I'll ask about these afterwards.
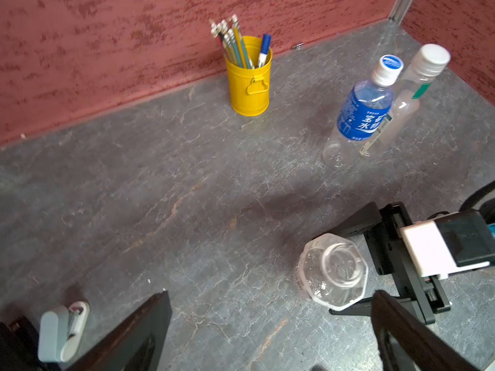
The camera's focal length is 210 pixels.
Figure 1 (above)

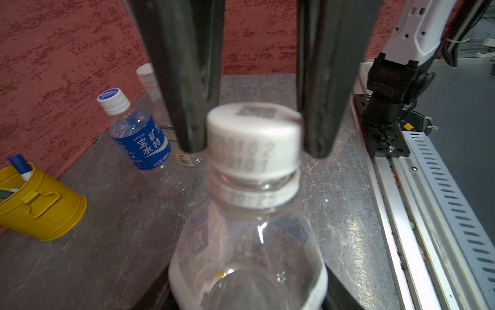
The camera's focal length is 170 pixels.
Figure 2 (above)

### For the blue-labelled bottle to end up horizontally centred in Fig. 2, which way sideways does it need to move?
Right.

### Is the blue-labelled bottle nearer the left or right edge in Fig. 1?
Right.

